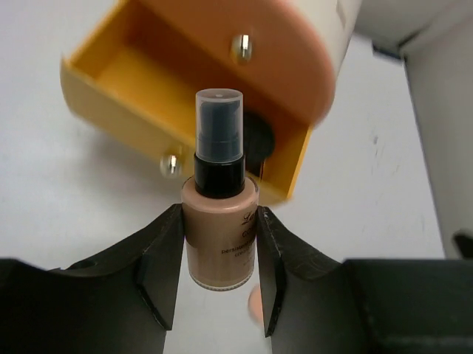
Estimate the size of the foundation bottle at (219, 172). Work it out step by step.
True size ≈ 9.5 cm
Edge pixels: (219, 89), (219, 290)
Size in pixels = 290 - 89 = 201 px
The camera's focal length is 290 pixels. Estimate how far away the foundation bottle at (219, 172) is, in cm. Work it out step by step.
Depth = focal length · true size / size in pixels = 290 · 9.5 / 201 = 13.7 cm
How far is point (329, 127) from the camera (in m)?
0.553
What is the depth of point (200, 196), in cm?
13.0
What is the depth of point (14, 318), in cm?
3.7
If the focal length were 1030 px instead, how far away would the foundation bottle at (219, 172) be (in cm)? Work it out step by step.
Depth = focal length · true size / size in pixels = 1030 · 9.5 / 201 = 48.7 cm
